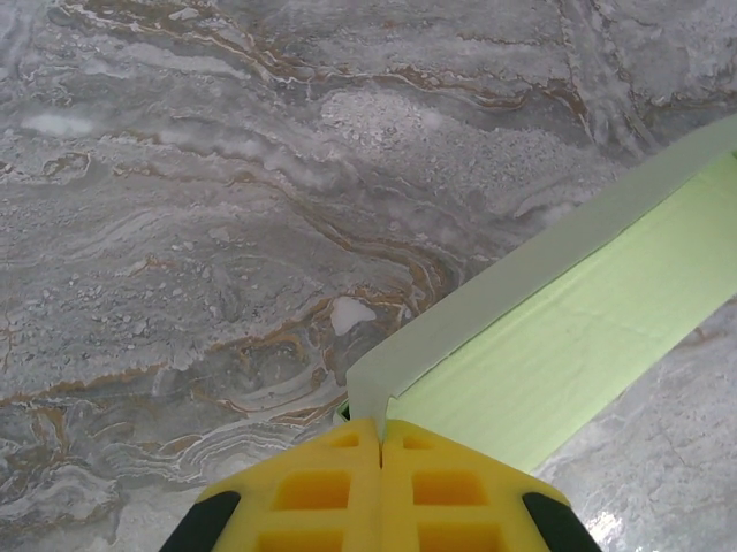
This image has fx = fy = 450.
the spot at pixel x=210, y=117 depth (from camera) ... 24.5 centimeters
the spot at pixel x=266, y=83 depth ... 25.7 centimeters
the spot at pixel x=177, y=77 or the spot at pixel x=295, y=434 in front ... The spot at pixel x=295, y=434
the spot at pixel x=458, y=265 depth estimate ... 23.9 centimeters
the spot at pixel x=210, y=117 to the spot at pixel x=393, y=432 straight line ... 22.0 centimeters
distance between the spot at pixel x=458, y=265 and the spot at pixel x=295, y=434 ... 11.7 centimeters
depth to the spot at pixel x=521, y=61 ... 29.0 centimeters
